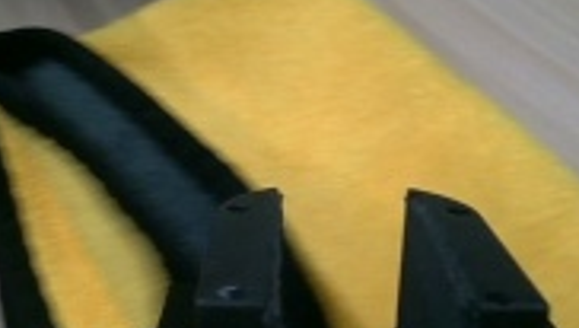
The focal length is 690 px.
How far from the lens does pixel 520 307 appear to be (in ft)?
0.23

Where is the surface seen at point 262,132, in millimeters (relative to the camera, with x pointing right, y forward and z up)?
(-8, 212, 10)

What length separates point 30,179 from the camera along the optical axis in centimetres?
21.5

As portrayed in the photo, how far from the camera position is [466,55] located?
9.69 inches

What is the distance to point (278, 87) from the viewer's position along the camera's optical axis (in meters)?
0.22

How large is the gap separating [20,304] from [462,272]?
14.6 cm

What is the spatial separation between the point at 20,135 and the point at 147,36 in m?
0.06

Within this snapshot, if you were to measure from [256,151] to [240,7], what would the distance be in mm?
66

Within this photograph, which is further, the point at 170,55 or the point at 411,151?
the point at 170,55

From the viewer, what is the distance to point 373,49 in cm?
22.5

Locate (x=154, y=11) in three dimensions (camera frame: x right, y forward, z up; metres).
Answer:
(-0.049, 0.254, 0.055)

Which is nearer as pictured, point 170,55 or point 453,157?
point 453,157

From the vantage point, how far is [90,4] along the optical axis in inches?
11.89

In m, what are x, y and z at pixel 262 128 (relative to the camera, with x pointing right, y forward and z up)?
(-0.008, 0.212, 0.011)

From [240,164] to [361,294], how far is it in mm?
59

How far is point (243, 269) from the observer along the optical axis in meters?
0.08

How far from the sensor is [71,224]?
200 mm

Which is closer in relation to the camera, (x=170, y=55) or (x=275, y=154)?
(x=275, y=154)

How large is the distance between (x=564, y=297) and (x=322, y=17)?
5.05 inches

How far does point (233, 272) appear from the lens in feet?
0.25

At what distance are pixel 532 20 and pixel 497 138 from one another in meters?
0.09
